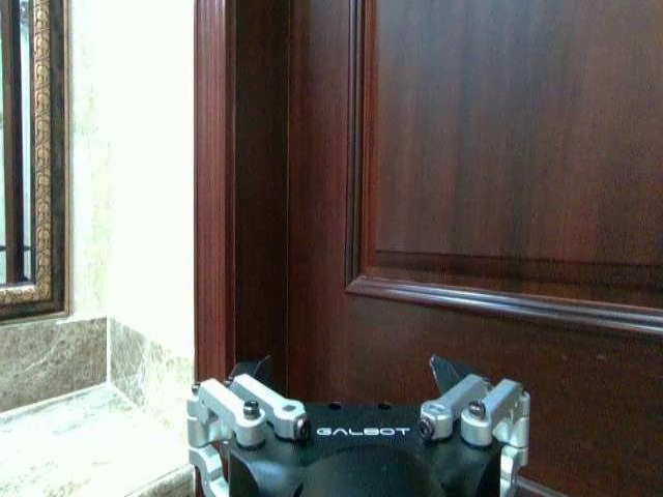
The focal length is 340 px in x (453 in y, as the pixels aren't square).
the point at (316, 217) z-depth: 0.495 m
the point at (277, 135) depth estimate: 0.518 m
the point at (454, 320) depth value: 0.373 m
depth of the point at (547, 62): 0.319 m
